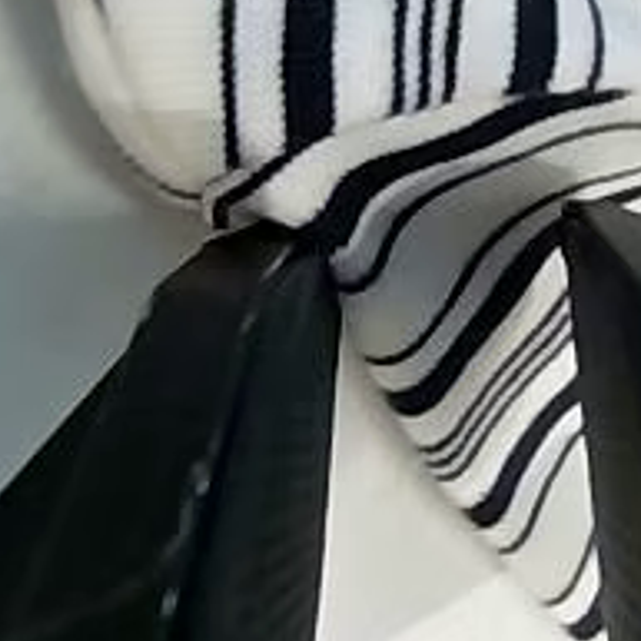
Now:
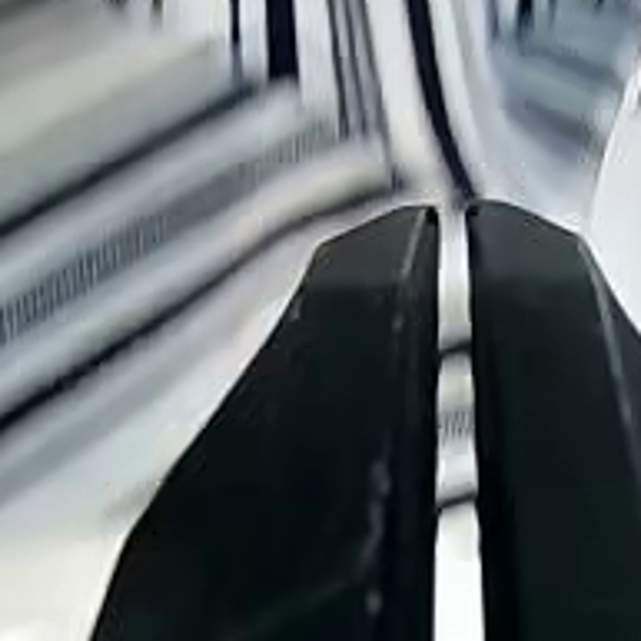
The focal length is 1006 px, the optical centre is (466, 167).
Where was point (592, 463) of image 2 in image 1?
on the gripper
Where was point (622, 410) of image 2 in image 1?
on the gripper
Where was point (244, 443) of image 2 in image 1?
on the gripper
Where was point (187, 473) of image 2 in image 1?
on the gripper
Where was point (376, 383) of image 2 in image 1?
on the gripper
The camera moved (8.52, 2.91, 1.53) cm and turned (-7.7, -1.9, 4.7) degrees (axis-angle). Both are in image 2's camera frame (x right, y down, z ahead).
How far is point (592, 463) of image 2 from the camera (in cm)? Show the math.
Match in image 1: it moves with the camera, so can't triangulate
Depth ≈ 6.2 cm
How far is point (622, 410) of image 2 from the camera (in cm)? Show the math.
Match in image 1: it moves with the camera, so can't triangulate
Depth ≈ 6.5 cm
